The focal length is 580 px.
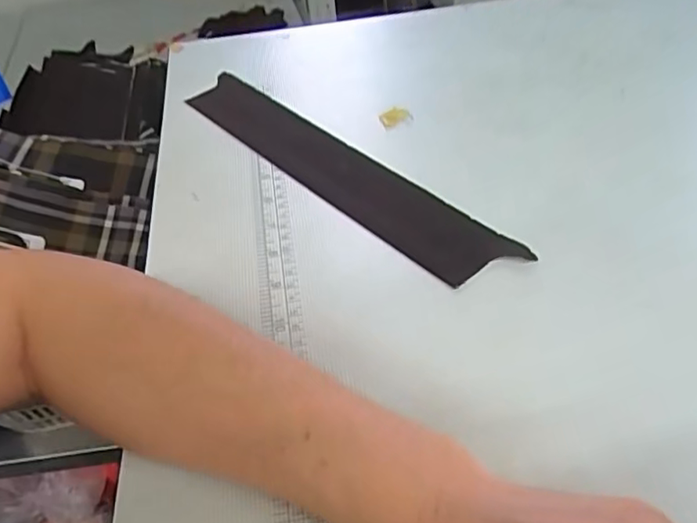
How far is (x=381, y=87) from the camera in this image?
50.8 cm

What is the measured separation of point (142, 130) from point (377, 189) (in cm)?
32.9

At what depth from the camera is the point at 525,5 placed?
529mm

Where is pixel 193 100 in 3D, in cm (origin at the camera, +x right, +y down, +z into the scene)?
(-12.5, -13.0, 46.6)

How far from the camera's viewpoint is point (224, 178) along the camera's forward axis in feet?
1.273

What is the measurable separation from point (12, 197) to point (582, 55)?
0.497 metres

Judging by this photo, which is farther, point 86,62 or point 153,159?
point 86,62

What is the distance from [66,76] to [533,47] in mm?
539

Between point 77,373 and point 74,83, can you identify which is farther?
point 74,83

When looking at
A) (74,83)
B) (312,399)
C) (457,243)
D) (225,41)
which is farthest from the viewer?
(74,83)

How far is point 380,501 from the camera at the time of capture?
20.1 centimetres

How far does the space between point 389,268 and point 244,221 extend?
0.103 meters

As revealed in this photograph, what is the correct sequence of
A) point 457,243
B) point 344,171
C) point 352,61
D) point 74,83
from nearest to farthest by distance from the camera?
point 457,243
point 344,171
point 352,61
point 74,83

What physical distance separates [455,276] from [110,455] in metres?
0.400

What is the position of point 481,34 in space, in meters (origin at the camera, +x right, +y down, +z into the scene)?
(0.112, -0.193, 0.489)

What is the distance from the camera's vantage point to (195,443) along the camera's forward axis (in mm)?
224

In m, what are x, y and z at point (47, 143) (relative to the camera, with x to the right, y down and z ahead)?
(-0.286, -0.112, 0.549)

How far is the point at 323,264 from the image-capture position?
33.5 cm

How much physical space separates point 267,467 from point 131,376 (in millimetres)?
65

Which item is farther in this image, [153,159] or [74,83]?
[74,83]

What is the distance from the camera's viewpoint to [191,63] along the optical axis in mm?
516

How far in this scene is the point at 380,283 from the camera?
322mm

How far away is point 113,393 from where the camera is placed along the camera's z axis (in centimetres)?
23.1
